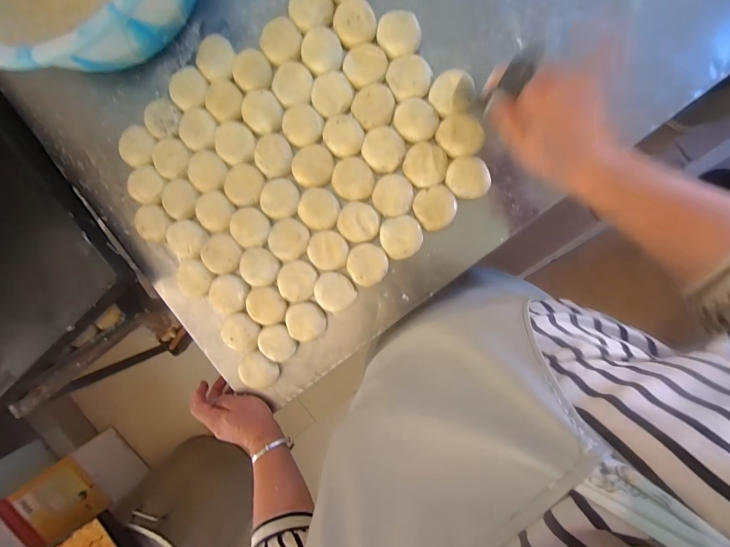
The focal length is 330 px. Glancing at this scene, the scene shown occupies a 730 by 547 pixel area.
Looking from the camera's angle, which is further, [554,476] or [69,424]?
[69,424]

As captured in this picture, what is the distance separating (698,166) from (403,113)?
1319 millimetres

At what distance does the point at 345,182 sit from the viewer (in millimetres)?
459

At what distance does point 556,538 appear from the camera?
0.15 meters

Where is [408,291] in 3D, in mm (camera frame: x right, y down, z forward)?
(64, 26, 481)

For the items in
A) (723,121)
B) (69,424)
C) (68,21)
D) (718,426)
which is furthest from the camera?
(723,121)

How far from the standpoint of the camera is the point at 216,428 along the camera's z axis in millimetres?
486

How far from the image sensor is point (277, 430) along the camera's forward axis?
503 mm

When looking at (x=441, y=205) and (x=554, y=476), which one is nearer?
(x=554, y=476)

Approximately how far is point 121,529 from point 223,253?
1.24m

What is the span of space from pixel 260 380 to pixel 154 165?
14.16 inches

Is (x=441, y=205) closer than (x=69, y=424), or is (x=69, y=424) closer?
(x=441, y=205)

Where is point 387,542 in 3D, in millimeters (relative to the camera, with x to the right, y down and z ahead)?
(14, 170, 206)

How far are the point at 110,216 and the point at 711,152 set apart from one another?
1715 millimetres

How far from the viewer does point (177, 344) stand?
0.97m

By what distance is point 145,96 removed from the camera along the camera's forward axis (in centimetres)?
50.0

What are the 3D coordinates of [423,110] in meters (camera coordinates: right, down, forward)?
(0.077, -0.218, 0.434)

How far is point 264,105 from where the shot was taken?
0.46 m

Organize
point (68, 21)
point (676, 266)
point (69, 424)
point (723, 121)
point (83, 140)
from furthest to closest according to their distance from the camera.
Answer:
1. point (723, 121)
2. point (69, 424)
3. point (83, 140)
4. point (68, 21)
5. point (676, 266)

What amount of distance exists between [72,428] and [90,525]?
362mm

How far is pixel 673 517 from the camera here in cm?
13.8

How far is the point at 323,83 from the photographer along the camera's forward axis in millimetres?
452

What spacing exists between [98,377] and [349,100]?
36.75 inches
